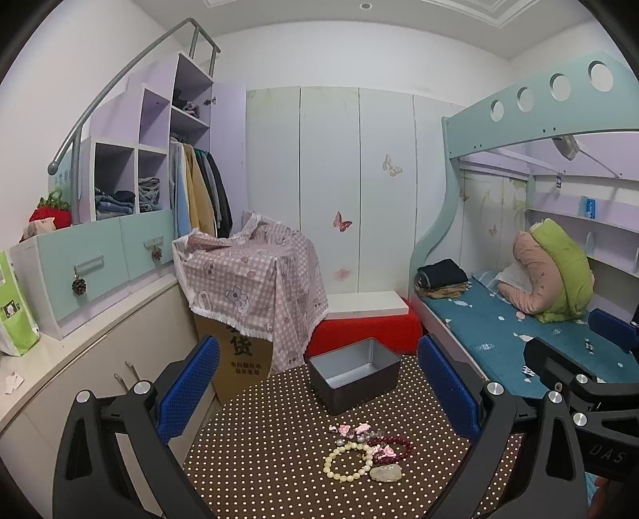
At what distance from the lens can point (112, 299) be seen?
62.8cm

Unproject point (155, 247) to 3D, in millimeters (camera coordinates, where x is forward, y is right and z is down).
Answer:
(876, -704, -87)

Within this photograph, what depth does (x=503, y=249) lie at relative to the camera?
165.4cm

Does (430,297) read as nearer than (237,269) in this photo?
No

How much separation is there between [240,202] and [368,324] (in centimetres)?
111.4

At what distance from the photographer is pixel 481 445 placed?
42 millimetres

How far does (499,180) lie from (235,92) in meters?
2.08

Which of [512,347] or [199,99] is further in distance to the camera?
[199,99]

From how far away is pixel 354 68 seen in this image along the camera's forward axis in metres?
1.33

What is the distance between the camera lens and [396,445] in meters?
0.29

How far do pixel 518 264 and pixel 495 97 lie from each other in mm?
1072

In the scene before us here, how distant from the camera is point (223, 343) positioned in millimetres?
1038

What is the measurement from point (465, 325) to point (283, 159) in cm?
148.4

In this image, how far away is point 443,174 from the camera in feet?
5.01

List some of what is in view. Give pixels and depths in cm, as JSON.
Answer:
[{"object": "pink checked cloth", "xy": [256, 272], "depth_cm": 90.9}, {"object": "round table", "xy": [280, 439], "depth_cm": 31.2}]

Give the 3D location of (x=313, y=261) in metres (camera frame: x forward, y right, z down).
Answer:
(1.503, -0.045, -0.039)

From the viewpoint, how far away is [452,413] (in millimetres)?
69

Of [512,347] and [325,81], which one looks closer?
[512,347]
